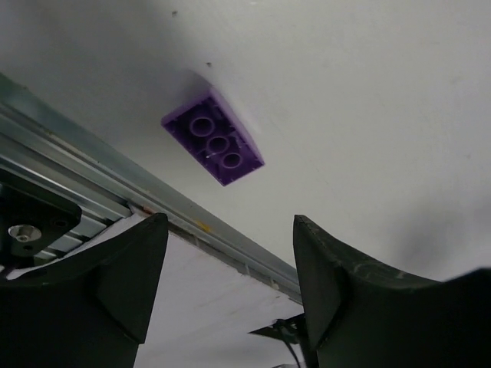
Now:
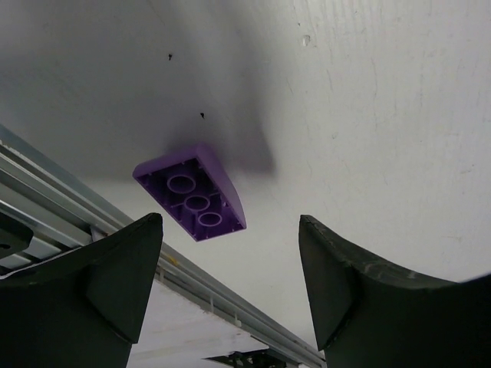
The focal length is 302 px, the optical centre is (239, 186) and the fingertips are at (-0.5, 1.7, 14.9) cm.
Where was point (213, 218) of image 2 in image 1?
[234, 160]
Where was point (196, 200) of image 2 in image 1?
[217, 141]
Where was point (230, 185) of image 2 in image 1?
[243, 127]
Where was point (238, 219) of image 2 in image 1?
[256, 156]
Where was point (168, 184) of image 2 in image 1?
[191, 128]
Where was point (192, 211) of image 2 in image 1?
[215, 155]
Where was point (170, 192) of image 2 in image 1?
[194, 137]
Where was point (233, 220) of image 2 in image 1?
[252, 158]
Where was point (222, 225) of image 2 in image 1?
[243, 166]
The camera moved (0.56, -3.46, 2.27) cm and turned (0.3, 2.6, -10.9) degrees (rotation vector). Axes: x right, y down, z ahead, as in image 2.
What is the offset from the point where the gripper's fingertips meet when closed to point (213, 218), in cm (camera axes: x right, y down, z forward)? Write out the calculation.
In image 1: (234, 160)
Lens distortion: small
Without the rotation = (234, 160) rotated by (-0.3, -2.6, 10.9) degrees = (225, 160)
Shift in y = 160 − 218 = -58 px
Pixels from centre = 160 − 186 = -26 px
Depth = (focal length × move down − pixels from centre × move ahead) ÷ shift = (302 × (-3.46) − (-26) × 2.27) ÷ (-58) = (-1044.92 − (-59.02)) ÷ (-58) = -985.9 ÷ (-58) = 17.0 cm
Right of the camera = (x − centre x) × depth ÷ focal length = (213 − 239) × 17.0 ÷ 302 = -1.5 cm
Down from the camera = (y − centre y) × depth ÷ focal length = (218 − 186) × 17.0 ÷ 302 = 1.8 cm
Offset = (right, down, depth) − fingertips = (-1.5, 1.8, 17.0) − (-0.5, 1.7, 14.9) = (-1.0, 0.1, 2.1) cm
Would closing now pinch that exact spot? maybe
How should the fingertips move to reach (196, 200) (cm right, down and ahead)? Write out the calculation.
In image 1: (217, 141)
Lens distortion: small
Without the rotation = (217, 141) rotated by (-0.3, -2.6, 10.9) degrees = (212, 138)
Shift in y = 138 − 200 = -62 px
Pixels from centre = 138 − 186 = -48 px
Depth = (focal length × move down − pixels from centre × move ahead) ÷ shift = (302 × (-3.46) − (-48) × 2.27) ÷ (-62) = (-1044.92 − (-108.96)) ÷ (-62) = -935.96 ÷ (-62) = 15.1 cm
Right of the camera = (x − centre x) × depth ÷ focal length = (196 − 239) × 15.1 ÷ 302 = -2.1 cm
Down from the camera = (y − centre y) × depth ÷ focal length = (200 − 186) × 15.1 ÷ 302 = 0.7 cm
Offset = (right, down, depth) − fingertips = (-2.1, 0.7, 15.1) − (-0.5, 1.7, 14.9) = (-1.6, -1.0, 0.2) cm
Would closing now pinch that exact spot? maybe
